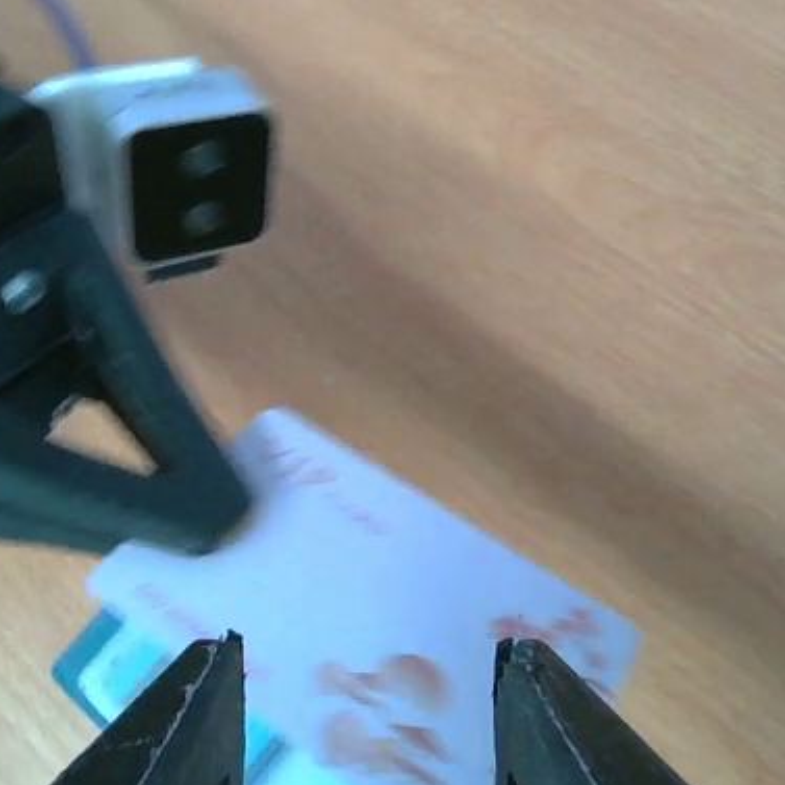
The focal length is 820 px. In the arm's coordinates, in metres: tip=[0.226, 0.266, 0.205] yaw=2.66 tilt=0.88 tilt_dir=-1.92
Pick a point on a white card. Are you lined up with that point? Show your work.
White card: at (371, 604)
Spot straight below the gripper: (407, 702)
Offset right in the image ≈ -0.007 m
Offset up in the image ≈ 0.016 m
Image right, in the arm's axes = (cos(yaw), sin(yaw)) = (cos(2.66), sin(2.66)) = (-0.886, 0.463)
Image up, in the arm's axes = (-sin(yaw), cos(yaw)) = (-0.463, -0.886)
Move = offset right × image right + offset up × image up = -0.007 × (-0.886, 0.463) + 0.016 × (-0.463, -0.886) = (-0.001, -0.017) m
New position = tip + move = (0.226, 0.266) + (-0.001, -0.017) = (0.225, 0.249) m
Distance to move = √((-0.001)² + (-0.017)²) = 0.017 m
Lined up (within 0.02 m)? 0.017 < 0.02, so yes
